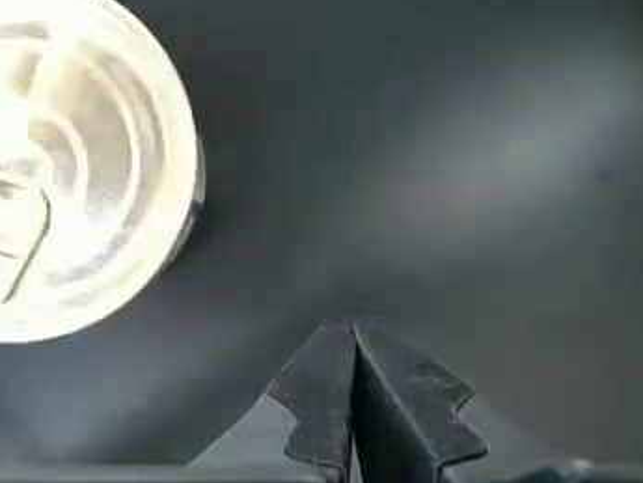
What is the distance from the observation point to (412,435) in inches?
2.65

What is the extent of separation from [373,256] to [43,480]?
15.6 centimetres

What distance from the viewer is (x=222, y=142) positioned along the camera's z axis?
0.607 feet

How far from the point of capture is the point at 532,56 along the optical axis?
7.40 inches

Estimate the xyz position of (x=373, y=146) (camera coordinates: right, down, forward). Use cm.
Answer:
(1.6, -2.9, 18.6)

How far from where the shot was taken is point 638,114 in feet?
0.631

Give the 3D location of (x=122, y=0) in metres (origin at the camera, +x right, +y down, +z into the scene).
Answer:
(-0.062, -0.075, 0.184)

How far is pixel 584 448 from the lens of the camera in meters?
0.192

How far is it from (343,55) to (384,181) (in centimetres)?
4.1

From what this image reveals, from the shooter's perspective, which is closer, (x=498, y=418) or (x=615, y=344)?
(x=498, y=418)

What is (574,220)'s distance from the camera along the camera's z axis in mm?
191

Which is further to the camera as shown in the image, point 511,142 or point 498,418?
point 511,142

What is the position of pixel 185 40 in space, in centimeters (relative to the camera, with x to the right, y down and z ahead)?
(-4.2, -6.1, 18.2)

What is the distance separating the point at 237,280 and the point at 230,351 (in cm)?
2.2

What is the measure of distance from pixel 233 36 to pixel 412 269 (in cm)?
9.0

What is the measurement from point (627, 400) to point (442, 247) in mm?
77

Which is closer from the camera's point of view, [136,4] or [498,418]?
[498,418]

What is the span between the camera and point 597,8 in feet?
0.618

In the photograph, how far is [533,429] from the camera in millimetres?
191

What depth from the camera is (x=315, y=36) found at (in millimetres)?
184

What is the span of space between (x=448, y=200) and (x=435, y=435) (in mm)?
130
